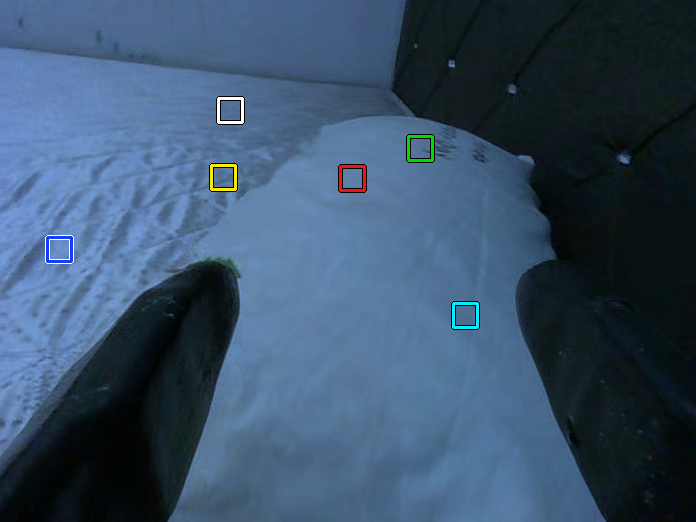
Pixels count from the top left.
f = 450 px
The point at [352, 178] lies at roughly 15 inches from the camera.
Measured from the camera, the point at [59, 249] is 20 inches away.
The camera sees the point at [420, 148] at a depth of 18 inches.
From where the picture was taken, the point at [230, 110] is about 39 inches away.
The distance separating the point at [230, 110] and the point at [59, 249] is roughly 23 inches.
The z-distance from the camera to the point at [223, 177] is 28 inches.
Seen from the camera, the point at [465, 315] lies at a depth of 10 inches.
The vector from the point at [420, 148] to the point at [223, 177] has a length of 15 inches.
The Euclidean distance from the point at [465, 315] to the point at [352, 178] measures 7 inches.
